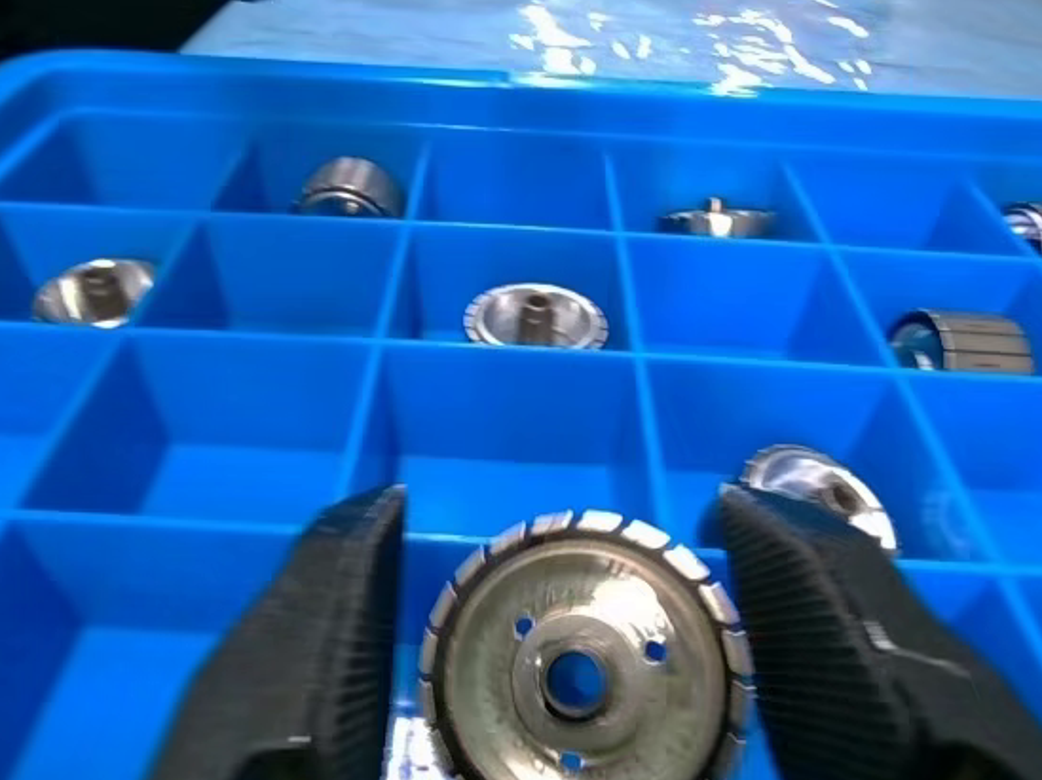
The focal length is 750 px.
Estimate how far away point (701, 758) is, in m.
0.085
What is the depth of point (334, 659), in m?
0.065
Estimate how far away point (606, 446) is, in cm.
16.3
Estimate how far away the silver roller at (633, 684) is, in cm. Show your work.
Physical span ~ 4.0 cm
Endpoints: (422, 684), (750, 684)
Span in the image = 750 - 422 = 328 px
Depth = focal length * physical span / span in the image = 750 * 4.0 / 328 = 9.1 cm
